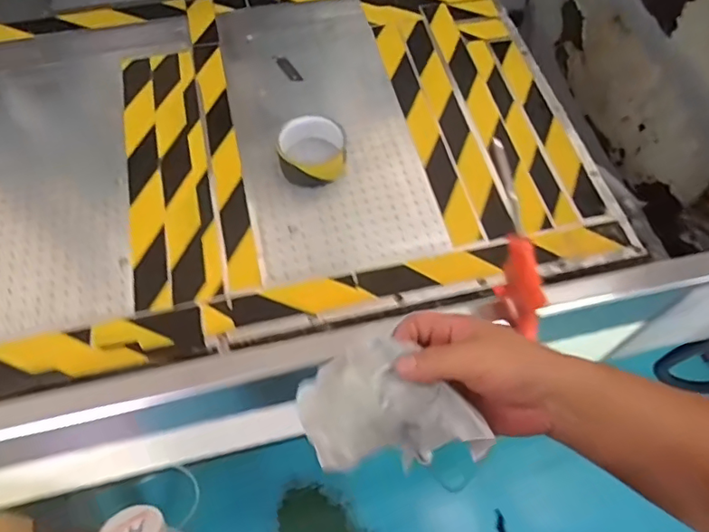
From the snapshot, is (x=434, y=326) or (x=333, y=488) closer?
(x=434, y=326)

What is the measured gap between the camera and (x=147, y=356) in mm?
565

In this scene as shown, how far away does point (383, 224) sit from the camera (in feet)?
2.135

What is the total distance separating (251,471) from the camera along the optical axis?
4.178 feet

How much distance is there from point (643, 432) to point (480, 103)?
1.706ft

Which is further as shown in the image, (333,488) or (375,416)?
(333,488)

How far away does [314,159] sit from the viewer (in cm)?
67.0

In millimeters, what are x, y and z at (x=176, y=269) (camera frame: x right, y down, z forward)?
(-202, 4, 615)

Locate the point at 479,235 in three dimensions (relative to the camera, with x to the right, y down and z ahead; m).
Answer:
(0.150, -0.036, 0.647)

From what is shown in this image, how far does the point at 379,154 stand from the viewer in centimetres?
70.6

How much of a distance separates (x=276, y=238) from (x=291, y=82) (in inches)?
10.31

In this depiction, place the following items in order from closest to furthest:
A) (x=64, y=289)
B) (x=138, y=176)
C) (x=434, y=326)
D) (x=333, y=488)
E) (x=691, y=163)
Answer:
1. (x=434, y=326)
2. (x=64, y=289)
3. (x=138, y=176)
4. (x=691, y=163)
5. (x=333, y=488)

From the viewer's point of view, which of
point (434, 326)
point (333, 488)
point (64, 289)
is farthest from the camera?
point (333, 488)

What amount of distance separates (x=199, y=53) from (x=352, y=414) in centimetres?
60.9

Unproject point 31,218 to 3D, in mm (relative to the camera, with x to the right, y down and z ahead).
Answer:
(-384, -56, 642)

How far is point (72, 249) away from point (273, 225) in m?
0.231

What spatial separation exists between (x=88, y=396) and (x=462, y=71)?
0.641m

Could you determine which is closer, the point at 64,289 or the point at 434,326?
the point at 434,326

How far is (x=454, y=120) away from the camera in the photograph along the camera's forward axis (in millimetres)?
735

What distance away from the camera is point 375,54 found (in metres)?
0.798

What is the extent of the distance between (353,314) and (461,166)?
0.834 feet

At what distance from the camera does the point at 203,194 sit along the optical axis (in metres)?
0.666

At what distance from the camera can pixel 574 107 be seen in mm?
1073
